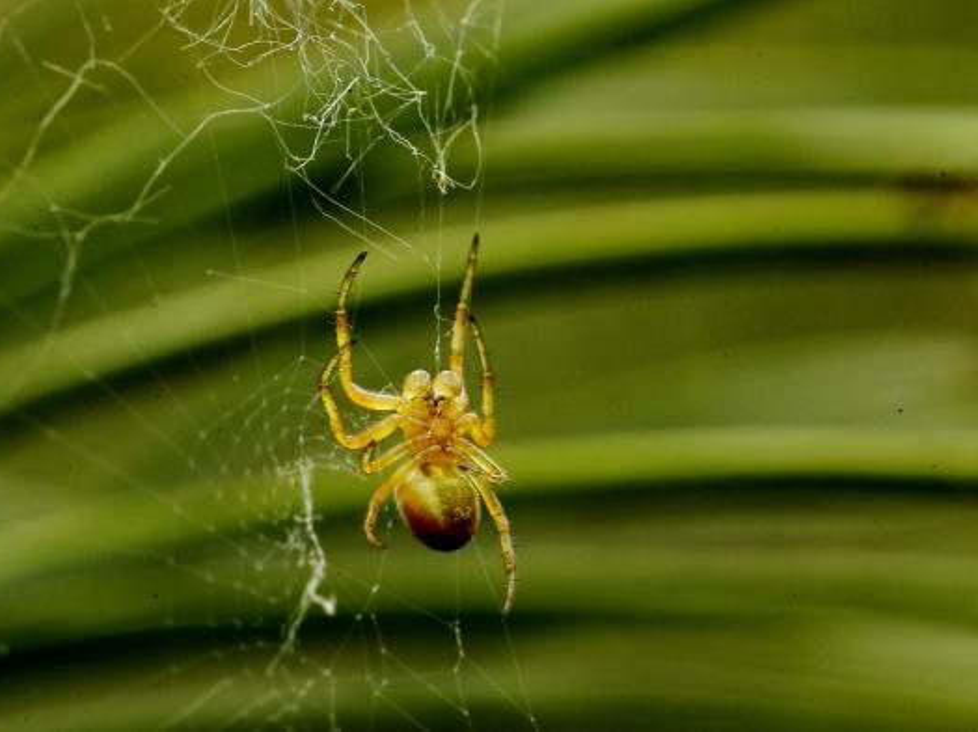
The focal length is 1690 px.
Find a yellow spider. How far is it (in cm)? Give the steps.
Position in the image: (427, 436)
Edge pixels: (364, 254), (505, 611)
Apparent span = √((505 − 364)² + (611 − 254)²) = 384 px
Real span ≈ 1.4 cm
Depth = focal length × real span ÷ apparent span = 1690 × 1.4 ÷ 384 = 6.2 cm
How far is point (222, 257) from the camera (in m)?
0.06
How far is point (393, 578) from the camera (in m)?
0.06
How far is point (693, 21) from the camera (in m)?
0.06
